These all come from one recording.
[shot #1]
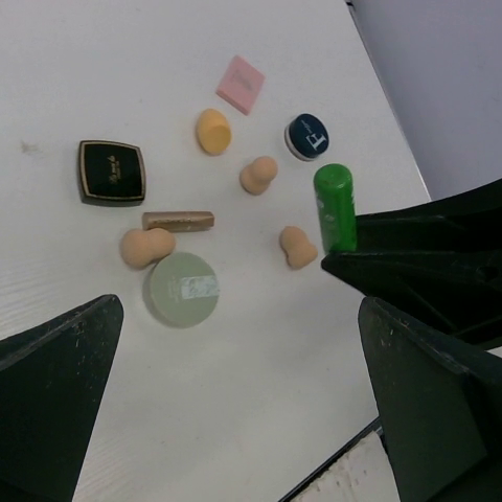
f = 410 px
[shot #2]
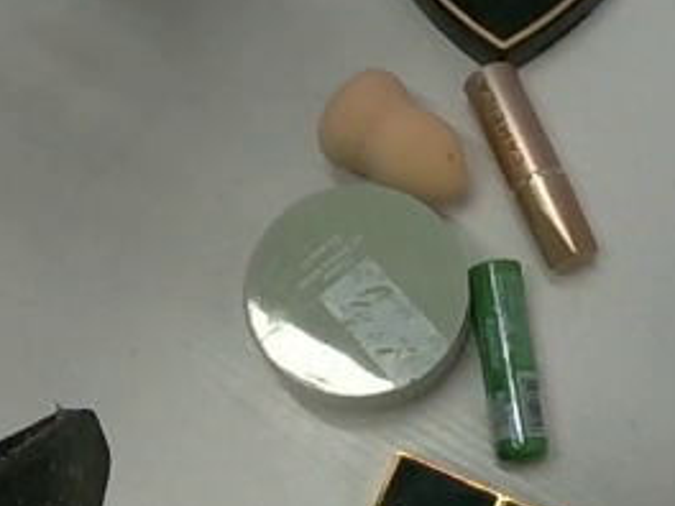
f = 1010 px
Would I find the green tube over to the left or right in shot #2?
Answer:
right
